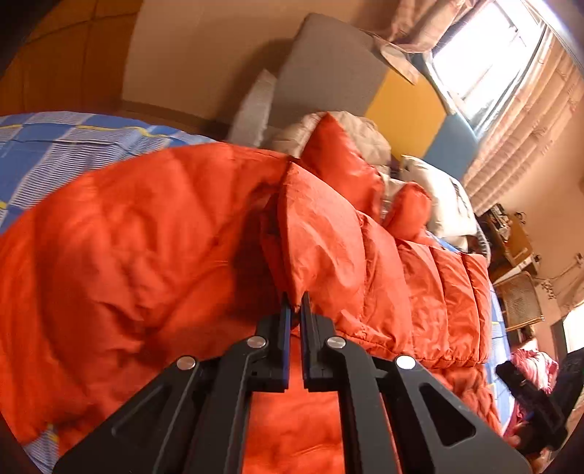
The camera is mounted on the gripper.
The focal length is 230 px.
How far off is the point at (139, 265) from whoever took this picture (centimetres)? Estimated at 11.7 cm.
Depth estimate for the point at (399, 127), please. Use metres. Around 0.788 m.
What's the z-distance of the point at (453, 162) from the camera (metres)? 0.921 m or so.
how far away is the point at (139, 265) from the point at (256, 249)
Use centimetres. roughly 8.6 cm
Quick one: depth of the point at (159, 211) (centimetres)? The point at (159, 211) sits about 14.3 cm away.
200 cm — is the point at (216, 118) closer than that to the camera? Yep
